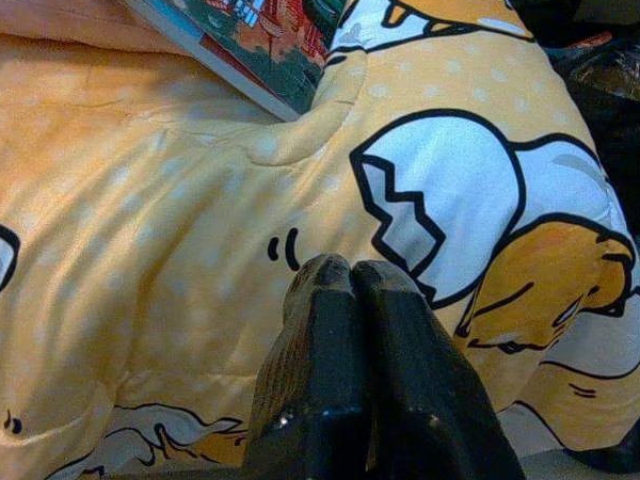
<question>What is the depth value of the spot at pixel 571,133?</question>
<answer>approximately 0.28 m</answer>
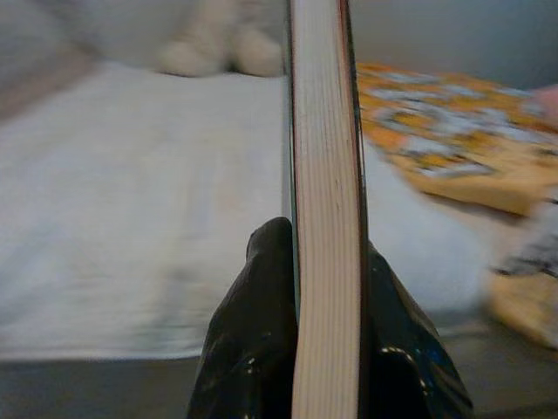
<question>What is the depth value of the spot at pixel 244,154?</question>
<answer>approximately 0.67 m</answer>
